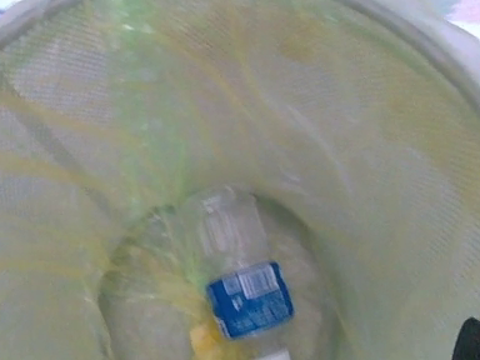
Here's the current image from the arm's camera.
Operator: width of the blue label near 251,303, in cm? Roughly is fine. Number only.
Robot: 6
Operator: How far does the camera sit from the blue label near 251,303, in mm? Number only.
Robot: 382
